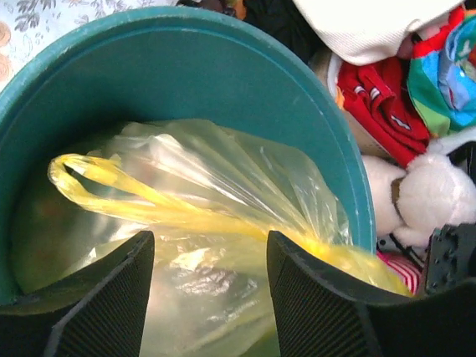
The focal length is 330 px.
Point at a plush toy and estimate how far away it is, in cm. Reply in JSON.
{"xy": [428, 196], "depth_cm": 48.0}
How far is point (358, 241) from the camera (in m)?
0.23
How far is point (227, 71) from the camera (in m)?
0.21
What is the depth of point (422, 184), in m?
0.50
